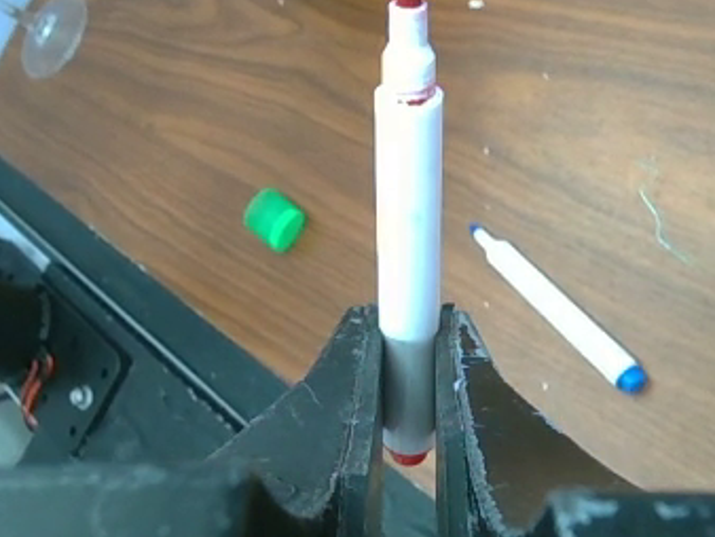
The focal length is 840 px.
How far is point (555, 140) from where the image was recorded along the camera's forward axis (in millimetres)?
389

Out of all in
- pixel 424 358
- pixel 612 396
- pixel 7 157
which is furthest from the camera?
pixel 7 157

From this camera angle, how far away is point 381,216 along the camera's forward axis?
4.65 inches

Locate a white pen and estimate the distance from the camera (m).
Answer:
(407, 193), 0.114 m

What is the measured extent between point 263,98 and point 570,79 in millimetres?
206

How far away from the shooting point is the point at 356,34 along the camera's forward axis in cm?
48.6

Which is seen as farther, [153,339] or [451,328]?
[153,339]

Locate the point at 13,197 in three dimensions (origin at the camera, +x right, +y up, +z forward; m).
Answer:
(-0.267, 0.056, 0.666)

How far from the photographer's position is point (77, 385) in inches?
21.27

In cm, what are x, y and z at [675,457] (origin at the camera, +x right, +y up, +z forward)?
(12.6, -7.5, 32.2)

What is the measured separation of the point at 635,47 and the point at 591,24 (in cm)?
2.9

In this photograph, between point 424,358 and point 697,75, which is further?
point 697,75

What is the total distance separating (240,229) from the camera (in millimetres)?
502

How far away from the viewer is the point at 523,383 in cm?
36.9

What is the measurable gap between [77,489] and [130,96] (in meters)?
0.61

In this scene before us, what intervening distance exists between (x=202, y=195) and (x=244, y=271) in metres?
0.07

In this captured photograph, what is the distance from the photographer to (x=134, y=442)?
0.50 m

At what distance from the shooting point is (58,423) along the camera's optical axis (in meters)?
0.54
